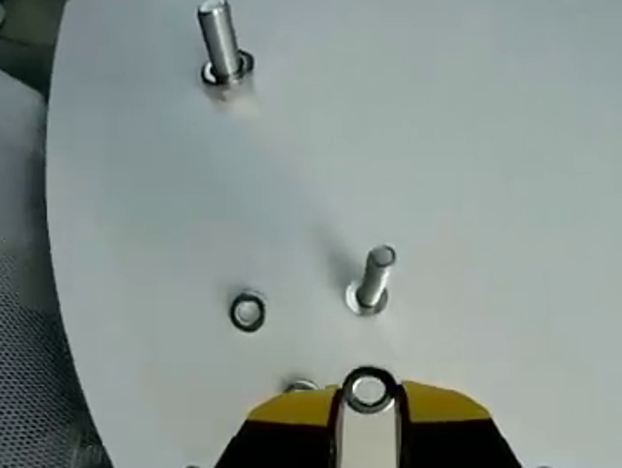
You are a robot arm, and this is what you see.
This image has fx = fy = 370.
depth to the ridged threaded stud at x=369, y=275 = 5.0 inches
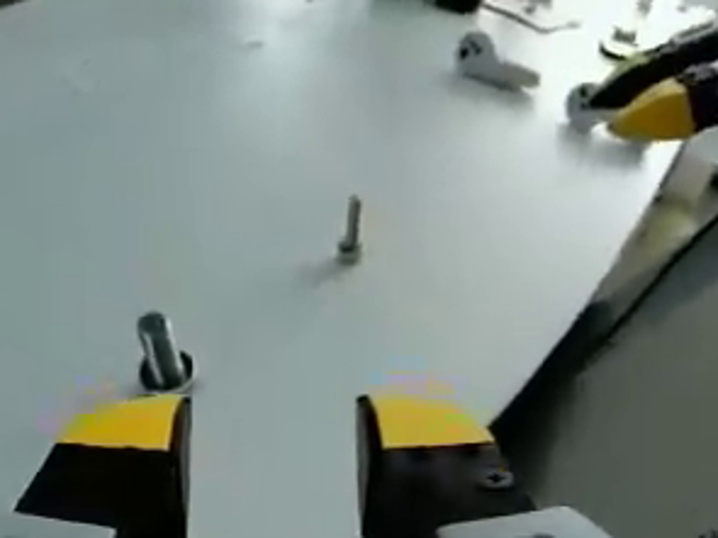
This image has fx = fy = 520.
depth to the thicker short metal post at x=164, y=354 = 10.8 inches
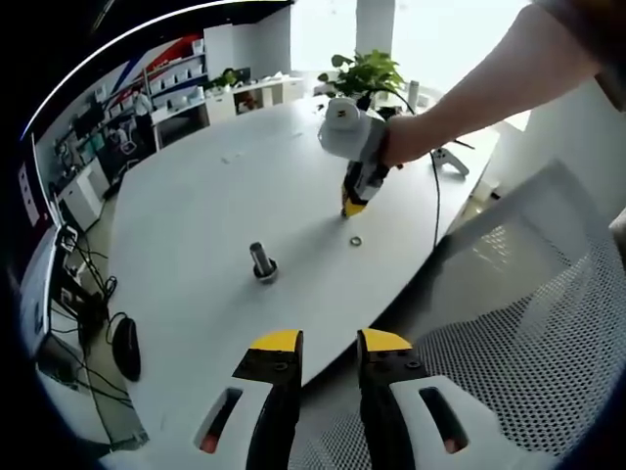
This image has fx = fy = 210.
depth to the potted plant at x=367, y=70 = 27.2 inches
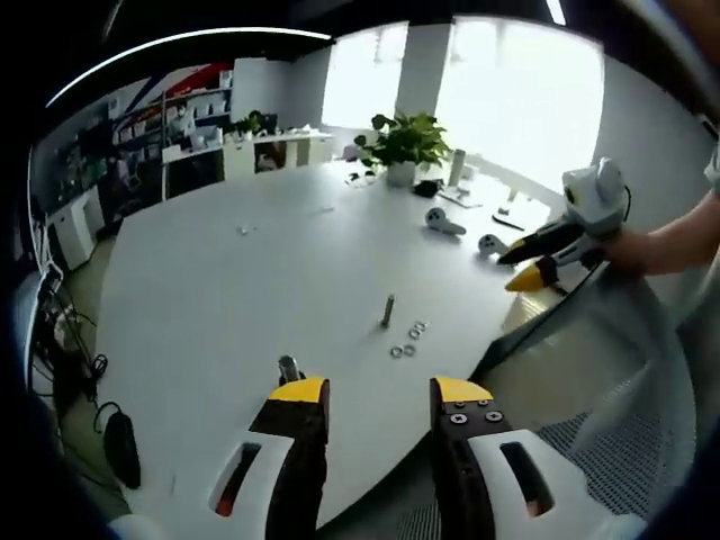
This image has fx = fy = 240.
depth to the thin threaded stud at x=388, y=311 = 13.7 inches
